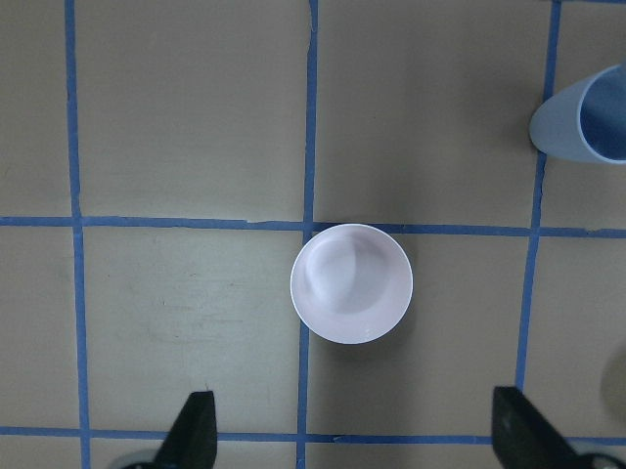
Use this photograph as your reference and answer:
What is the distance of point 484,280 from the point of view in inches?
19.18

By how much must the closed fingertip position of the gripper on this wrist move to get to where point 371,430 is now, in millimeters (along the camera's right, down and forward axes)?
(50, 160, 348)

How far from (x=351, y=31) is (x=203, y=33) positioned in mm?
147

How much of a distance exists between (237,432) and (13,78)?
17.27 inches

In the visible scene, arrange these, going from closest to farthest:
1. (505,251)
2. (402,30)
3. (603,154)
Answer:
(603,154), (402,30), (505,251)

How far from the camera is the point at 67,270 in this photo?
0.480m

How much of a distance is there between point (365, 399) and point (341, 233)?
0.626ft

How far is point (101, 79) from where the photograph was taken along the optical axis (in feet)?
1.490

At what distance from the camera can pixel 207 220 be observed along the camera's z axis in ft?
1.557

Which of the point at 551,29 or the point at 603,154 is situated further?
the point at 551,29

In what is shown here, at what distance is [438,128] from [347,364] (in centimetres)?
27.0

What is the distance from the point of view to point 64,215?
0.472 meters

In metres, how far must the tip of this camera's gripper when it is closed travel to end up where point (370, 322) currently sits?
0.311

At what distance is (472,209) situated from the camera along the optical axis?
0.477 metres

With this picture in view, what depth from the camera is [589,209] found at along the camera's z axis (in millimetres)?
479

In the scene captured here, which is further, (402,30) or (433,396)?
(433,396)

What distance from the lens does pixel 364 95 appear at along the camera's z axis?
0.459 meters

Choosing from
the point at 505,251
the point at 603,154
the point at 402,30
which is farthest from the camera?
the point at 505,251

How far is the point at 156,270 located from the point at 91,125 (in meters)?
0.161

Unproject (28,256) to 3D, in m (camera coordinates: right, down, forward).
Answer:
(-0.302, 0.021, 0.477)

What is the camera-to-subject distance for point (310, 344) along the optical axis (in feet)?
1.621

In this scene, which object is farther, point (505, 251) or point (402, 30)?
point (505, 251)

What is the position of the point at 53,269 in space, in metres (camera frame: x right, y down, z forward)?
(-0.278, 0.035, 0.479)

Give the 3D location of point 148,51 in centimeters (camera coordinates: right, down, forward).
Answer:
(-16.7, -18.5, 45.1)

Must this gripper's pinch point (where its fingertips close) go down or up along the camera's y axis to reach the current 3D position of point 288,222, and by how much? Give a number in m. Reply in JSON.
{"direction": "up", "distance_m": 0.072}

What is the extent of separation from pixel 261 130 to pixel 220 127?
0.042m

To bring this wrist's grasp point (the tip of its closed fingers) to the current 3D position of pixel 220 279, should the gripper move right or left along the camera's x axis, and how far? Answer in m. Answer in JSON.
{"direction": "left", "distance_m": 0.114}
